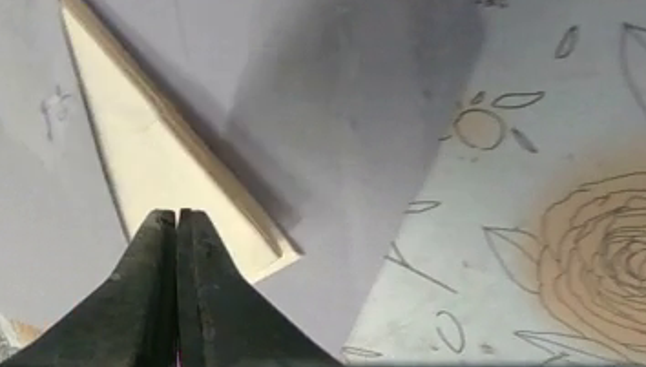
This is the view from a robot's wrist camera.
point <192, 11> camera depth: 0.153 m
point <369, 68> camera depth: 0.145 m
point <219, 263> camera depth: 0.112 m
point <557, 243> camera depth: 0.151 m
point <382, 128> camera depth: 0.152 m
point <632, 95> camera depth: 0.131 m
